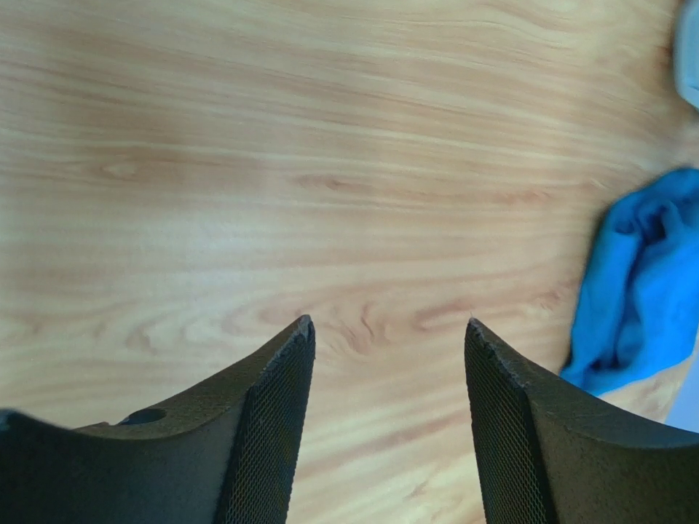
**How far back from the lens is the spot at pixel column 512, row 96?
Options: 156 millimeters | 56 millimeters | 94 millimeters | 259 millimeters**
259 millimeters

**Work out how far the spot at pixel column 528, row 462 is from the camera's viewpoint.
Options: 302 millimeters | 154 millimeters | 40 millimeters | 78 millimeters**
78 millimeters

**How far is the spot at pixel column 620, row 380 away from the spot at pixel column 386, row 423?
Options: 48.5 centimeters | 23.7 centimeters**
23.7 centimeters

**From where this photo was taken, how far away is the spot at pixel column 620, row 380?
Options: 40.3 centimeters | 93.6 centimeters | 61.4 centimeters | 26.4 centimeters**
40.3 centimeters

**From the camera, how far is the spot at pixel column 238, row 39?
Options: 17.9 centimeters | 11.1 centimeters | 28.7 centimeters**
17.9 centimeters

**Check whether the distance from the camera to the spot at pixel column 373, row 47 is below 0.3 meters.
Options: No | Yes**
Yes

